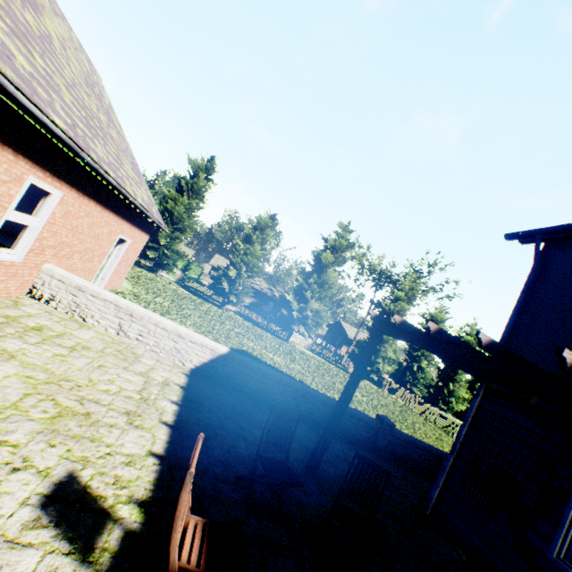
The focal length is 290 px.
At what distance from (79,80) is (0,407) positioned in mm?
8565

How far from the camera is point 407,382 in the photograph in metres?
33.2

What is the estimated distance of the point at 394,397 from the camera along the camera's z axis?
99.7ft

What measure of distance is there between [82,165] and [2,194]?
169cm

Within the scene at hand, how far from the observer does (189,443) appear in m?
4.25

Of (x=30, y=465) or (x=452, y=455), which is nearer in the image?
(x=30, y=465)

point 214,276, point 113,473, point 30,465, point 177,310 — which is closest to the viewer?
point 30,465

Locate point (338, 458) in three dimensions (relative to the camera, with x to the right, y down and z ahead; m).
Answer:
(1.20, 3.96, 6.59)

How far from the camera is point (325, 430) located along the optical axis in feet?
17.6

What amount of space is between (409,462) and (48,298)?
1079 cm

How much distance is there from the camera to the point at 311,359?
2417 cm

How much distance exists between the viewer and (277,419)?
4.16 m

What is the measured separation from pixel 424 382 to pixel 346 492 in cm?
3226

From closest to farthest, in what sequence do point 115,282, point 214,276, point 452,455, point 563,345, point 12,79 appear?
point 12,79 → point 563,345 → point 452,455 → point 115,282 → point 214,276

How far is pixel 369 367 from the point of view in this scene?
96.3 ft

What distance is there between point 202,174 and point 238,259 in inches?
323

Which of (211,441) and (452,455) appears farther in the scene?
(452,455)

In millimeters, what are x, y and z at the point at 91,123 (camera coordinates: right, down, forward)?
(-4668, -3895, 6867)

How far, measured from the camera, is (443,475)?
6.20 m

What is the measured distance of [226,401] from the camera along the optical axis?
21.1 feet

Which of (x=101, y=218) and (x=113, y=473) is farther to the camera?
(x=101, y=218)

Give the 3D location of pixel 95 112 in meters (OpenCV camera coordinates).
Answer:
(-5.31, -4.84, 7.96)

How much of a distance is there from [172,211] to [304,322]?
52.8 ft
